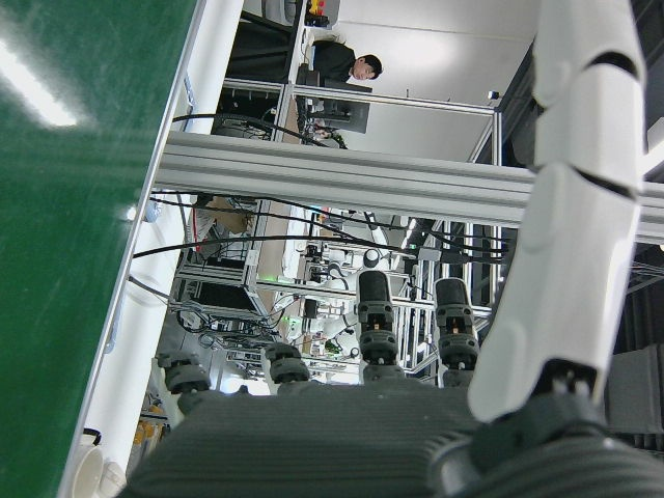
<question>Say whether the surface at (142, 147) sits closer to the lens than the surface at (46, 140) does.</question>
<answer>No</answer>
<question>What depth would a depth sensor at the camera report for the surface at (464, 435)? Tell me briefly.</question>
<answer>10.0 cm.</answer>
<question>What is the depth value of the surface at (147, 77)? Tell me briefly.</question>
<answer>Approximately 34.0 cm.</answer>
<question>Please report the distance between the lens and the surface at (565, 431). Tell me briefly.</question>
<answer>About 8.4 cm.</answer>
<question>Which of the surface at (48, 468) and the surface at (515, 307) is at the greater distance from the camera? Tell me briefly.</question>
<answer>My answer is the surface at (48, 468).</answer>
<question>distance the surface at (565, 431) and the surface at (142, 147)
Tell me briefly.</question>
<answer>About 34.1 cm apart.</answer>
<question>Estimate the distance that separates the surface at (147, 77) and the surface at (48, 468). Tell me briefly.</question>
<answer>~25.9 cm</answer>
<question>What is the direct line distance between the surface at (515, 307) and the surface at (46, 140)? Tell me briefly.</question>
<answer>Estimated: 22.7 cm.</answer>
